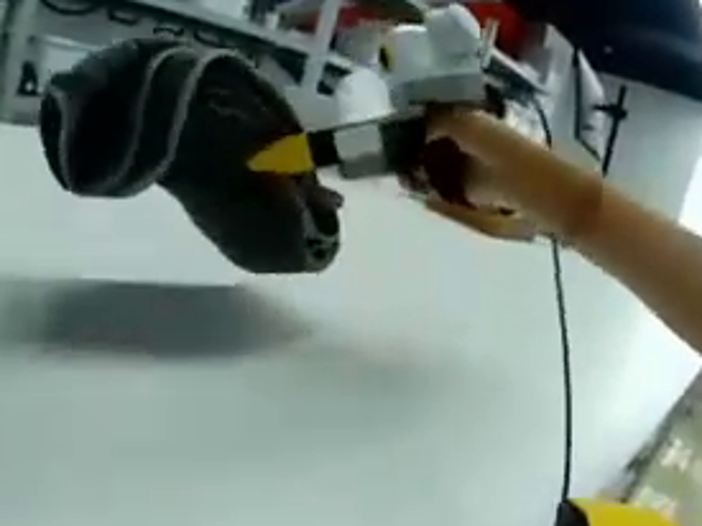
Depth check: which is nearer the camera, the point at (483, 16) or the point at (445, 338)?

the point at (445, 338)

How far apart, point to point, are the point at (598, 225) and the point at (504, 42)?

5.203 m

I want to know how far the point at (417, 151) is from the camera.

0.395 m

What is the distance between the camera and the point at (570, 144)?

5.652 m

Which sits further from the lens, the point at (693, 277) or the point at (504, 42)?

the point at (504, 42)

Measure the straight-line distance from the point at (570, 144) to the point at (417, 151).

5.931 m

